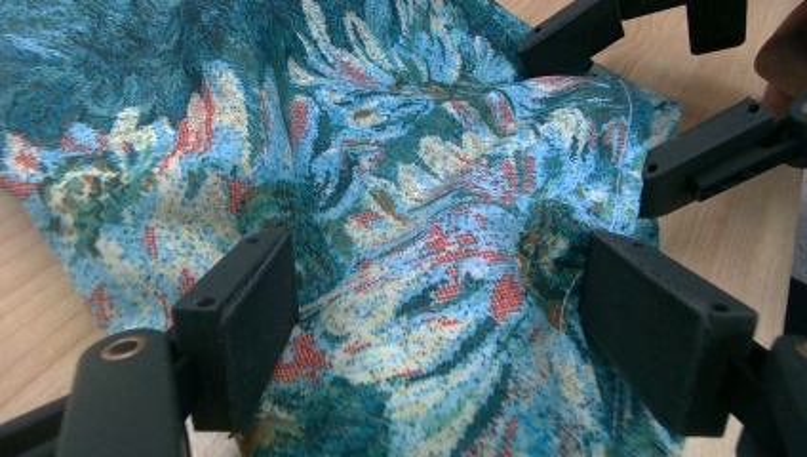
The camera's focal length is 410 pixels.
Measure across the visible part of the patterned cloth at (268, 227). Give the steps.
Actual size ≈ 13.4 cm
Edge pixels: (39, 227), (636, 227)
Size in pixels = 636 - 39 = 597 px
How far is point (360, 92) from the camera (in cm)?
13.2
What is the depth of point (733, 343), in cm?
6.0
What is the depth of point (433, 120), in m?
0.124
